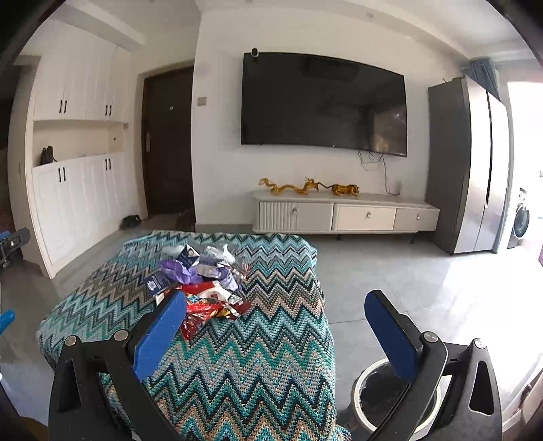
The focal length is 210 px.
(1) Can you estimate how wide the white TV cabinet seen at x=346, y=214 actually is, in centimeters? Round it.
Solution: 31 centimeters.
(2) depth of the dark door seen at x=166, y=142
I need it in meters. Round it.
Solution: 2.24 meters.
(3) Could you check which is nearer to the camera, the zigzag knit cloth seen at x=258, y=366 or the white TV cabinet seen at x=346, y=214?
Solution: The zigzag knit cloth.
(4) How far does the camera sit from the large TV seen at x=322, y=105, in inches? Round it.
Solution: 61 inches.
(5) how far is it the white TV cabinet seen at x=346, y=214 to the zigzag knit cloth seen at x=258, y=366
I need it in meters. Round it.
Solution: 1.55 meters.
